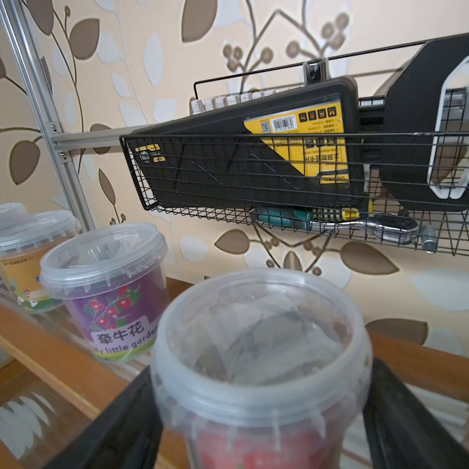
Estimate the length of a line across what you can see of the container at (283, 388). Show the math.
True span: about 6.3 cm
Edge pixels: (150, 368), (370, 368)
Span in the image = 370 - 150 = 220 px
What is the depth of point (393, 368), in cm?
14.1
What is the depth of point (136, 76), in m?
0.489
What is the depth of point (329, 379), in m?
0.067
